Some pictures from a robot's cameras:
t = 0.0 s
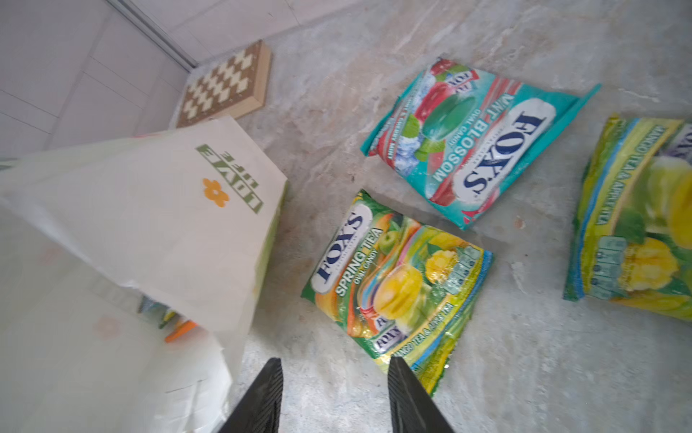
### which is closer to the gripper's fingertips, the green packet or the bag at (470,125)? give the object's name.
The green packet

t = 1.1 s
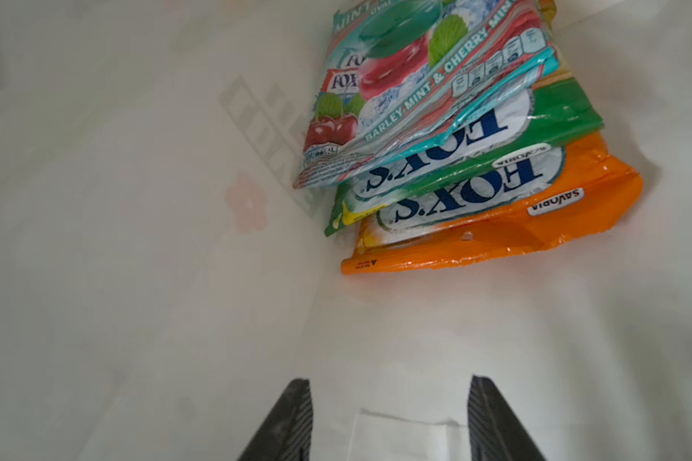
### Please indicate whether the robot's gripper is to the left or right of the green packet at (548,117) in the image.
Left

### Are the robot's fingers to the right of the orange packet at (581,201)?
No

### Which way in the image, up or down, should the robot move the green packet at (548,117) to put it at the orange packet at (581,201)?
Down

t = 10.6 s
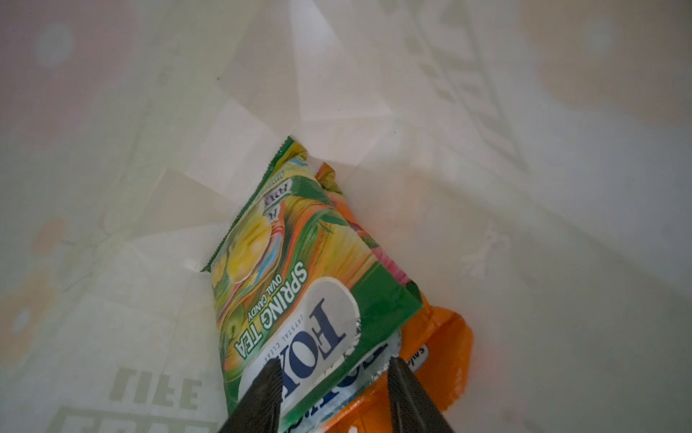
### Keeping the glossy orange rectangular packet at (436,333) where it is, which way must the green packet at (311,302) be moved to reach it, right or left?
Right

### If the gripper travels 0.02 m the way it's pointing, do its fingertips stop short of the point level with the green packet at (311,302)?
Yes

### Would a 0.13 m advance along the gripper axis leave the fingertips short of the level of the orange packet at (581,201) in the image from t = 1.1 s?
No

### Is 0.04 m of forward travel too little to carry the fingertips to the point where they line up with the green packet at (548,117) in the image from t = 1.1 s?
Yes

